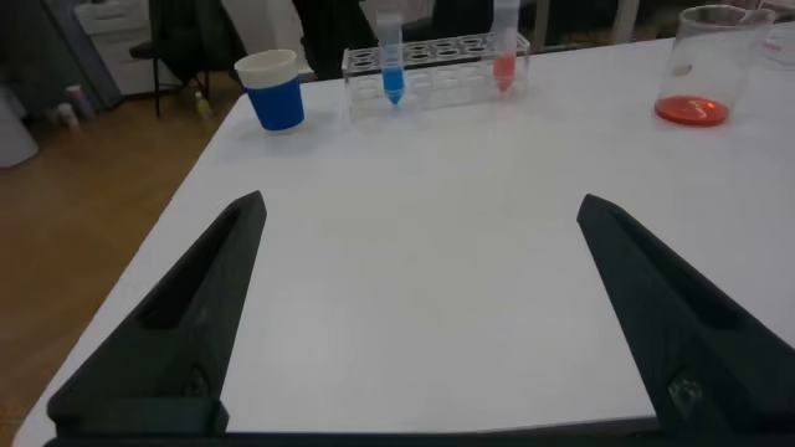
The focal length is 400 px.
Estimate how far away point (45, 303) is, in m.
1.375
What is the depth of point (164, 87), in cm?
285.1
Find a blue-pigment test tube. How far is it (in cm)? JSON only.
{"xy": [390, 20], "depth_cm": 48.3}
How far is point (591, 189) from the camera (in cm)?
37.7
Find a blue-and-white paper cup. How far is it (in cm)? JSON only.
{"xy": [266, 68], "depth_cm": 47.7}
